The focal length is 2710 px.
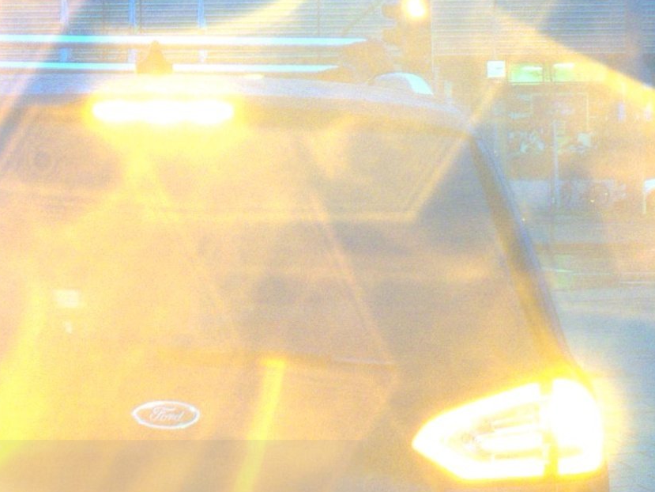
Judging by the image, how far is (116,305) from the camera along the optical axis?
15.4ft

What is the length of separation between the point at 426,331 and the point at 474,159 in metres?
0.32

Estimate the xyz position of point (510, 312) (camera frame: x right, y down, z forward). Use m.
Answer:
(0.32, 0.12, 4.79)

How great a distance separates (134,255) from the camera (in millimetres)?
4703

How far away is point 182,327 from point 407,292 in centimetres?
40

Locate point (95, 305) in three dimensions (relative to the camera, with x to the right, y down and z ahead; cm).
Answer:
(-40, 10, 471)

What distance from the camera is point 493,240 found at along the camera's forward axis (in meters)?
4.83

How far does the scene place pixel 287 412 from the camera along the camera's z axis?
4.75m

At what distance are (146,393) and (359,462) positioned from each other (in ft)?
1.28

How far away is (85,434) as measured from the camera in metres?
4.69

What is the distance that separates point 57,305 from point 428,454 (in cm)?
70

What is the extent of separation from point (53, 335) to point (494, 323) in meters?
0.79

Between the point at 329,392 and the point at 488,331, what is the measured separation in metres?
0.31

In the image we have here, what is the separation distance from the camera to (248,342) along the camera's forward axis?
15.5ft

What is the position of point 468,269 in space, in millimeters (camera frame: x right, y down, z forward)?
(246, 41, 4752)

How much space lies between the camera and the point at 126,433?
15.4 feet

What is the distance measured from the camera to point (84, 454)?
4.68 m

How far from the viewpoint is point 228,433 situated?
471 cm
